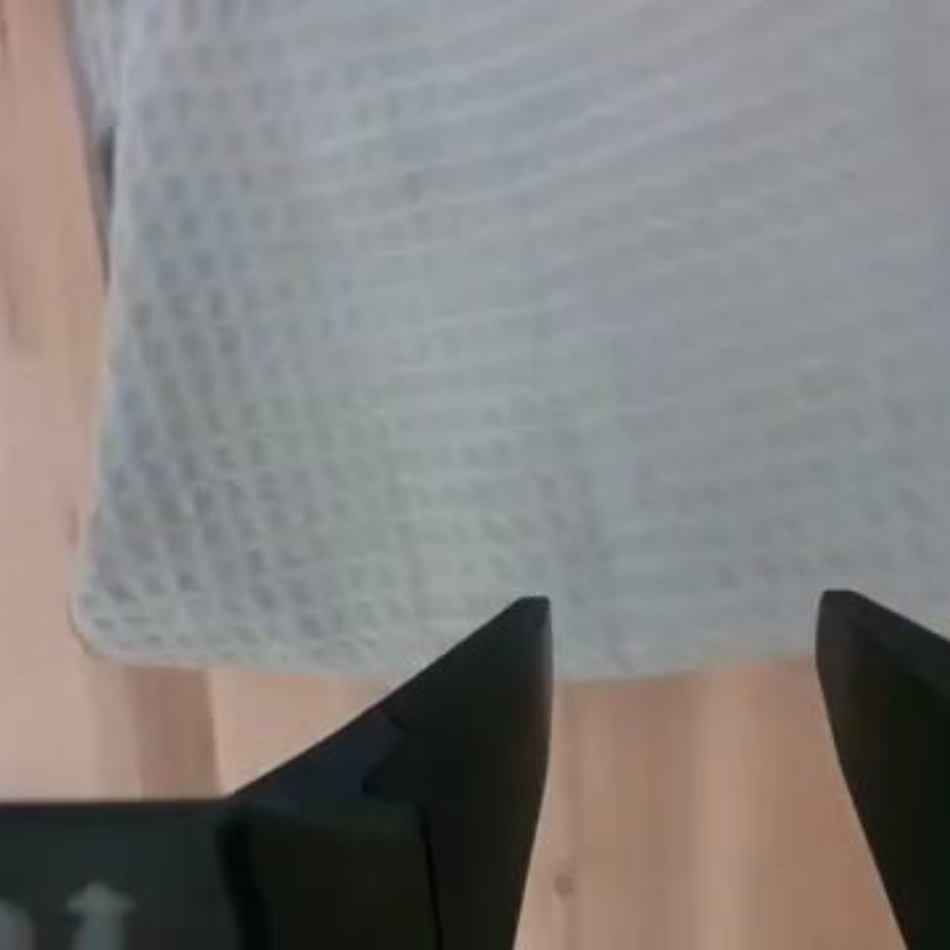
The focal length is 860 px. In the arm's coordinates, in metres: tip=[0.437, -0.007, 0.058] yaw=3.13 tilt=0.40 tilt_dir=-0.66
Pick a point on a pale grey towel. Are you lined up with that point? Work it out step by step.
Pale grey towel: pixel (602, 278)
Going straight down, the gripper lands at: (753, 550)
Offset right in the picture: about -0.030 m
Offset up in the picture: about 0.053 m
Picture right, in the arm's axes = (cos(yaw), sin(yaw)) = (cos(3.13), sin(3.13)) = (-1.000, 0.012)
Picture up, in the arm's axes = (-sin(yaw), cos(yaw)) = (-0.012, -1.000)
Move = offset right * picture right + offset up * picture up = -0.030 * (-1.000, 0.012) + 0.053 * (-0.012, -1.000) = (0.029, -0.053) m
Target = tip + move = (0.437, -0.007) + (0.029, -0.053) = (0.466, -0.060) m
Distance to move = sqrt(0.029^2 + (-0.053)^2) = 0.060 m
Lined up (within 0.02 m)? 0.060 >= 0.02, so no
